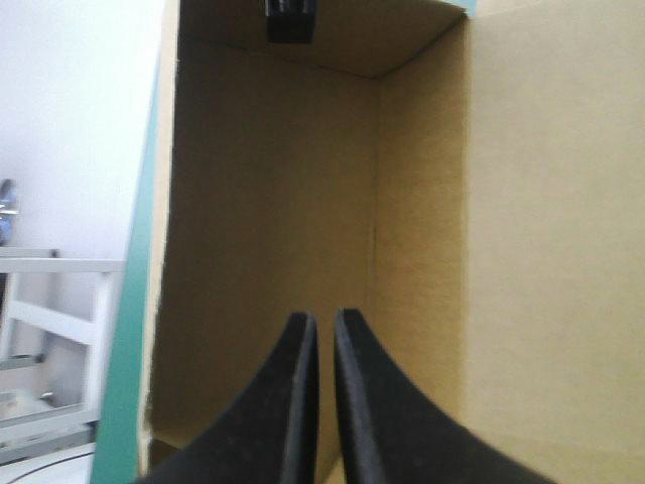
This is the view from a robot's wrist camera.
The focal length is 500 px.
Not the pixel distance, the real one: how far is the point at <85, 236> from the point at <97, 157>? Use metres.
0.47 m
Between the point at <393, 466> and the point at <112, 173>, what's the distance? Use metres.
3.05 m
Give me the range from the camera to the point at <393, 466>. Use metres.
0.06 m
Guess how far the point at <97, 157> is from the lens. Use metres.
2.88 m
What distance separates the point at <85, 236> from the camera? Use metres.
2.75 m
